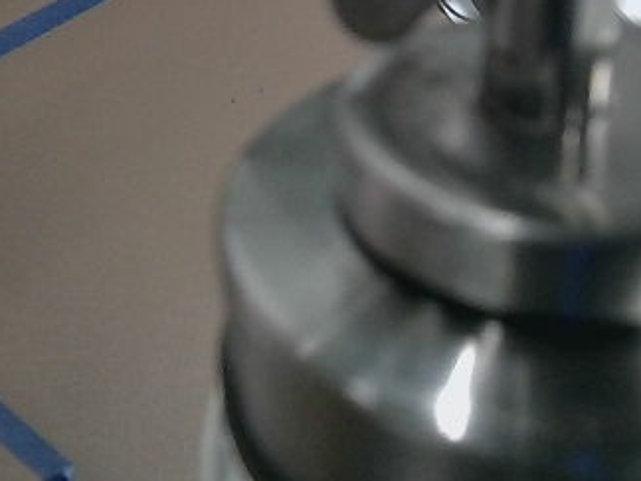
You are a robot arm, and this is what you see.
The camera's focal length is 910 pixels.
Am I right that the surface at (444, 48) is closer to the camera than the surface at (190, 351), or not? Answer yes or no.
Yes.
Which one's nearer, the surface at (442, 282) or the surface at (167, 167)?
The surface at (442, 282).
Find the depth of the surface at (497, 206). Roughly is fine.
Approximately 112 millimeters.
What distance is the surface at (574, 317) from the camera at? Roughly is fine.
Approximately 111 millimeters.
